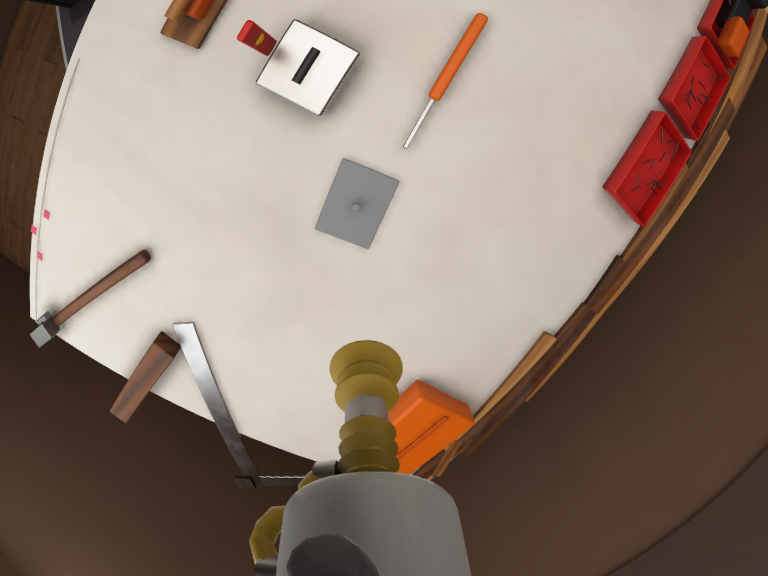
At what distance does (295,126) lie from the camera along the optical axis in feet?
1.809

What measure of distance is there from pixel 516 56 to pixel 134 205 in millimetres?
756

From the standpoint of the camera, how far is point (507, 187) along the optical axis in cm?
62.4

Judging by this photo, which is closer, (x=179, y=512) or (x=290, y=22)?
(x=290, y=22)

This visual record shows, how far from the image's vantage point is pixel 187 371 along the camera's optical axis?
0.770 meters

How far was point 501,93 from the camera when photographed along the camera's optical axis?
0.544 metres

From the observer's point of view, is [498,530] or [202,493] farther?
[202,493]

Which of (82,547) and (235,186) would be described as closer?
(235,186)

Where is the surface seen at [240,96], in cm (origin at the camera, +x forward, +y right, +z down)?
(51.7, -23.9, -31.9)

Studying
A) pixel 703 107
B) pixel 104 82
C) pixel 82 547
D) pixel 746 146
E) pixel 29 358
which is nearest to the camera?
pixel 104 82

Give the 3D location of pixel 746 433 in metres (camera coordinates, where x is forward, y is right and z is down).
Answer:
(0.437, 0.747, 0.300)

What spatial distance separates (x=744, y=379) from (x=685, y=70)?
0.668 m

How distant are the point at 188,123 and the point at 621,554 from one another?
4.133 ft

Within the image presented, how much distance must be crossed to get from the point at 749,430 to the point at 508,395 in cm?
60.6

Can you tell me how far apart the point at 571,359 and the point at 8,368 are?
2241 millimetres

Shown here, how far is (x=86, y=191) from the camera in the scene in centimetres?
55.2

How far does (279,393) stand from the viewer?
0.814 meters

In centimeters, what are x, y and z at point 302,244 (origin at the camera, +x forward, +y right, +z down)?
(65.0, -14.9, -7.9)

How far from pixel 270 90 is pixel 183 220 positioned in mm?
297

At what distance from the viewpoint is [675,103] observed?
1.767 ft

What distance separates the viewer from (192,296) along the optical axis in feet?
2.234

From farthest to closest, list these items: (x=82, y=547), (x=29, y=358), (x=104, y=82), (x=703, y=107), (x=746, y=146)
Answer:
(x=29, y=358), (x=82, y=547), (x=746, y=146), (x=703, y=107), (x=104, y=82)

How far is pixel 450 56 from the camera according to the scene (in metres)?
0.502
